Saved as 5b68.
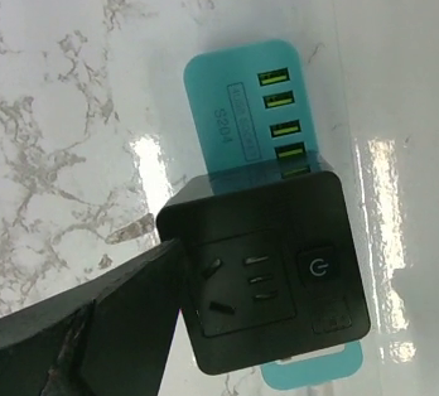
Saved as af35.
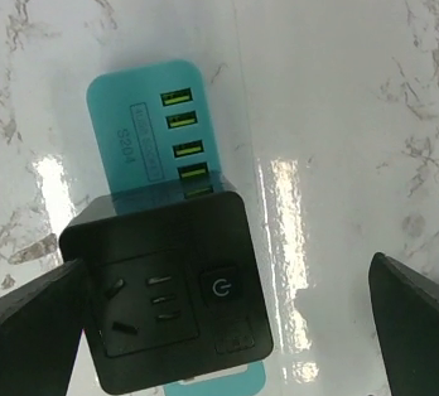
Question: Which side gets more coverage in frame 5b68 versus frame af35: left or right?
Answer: left

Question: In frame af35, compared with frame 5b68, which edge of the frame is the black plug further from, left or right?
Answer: right

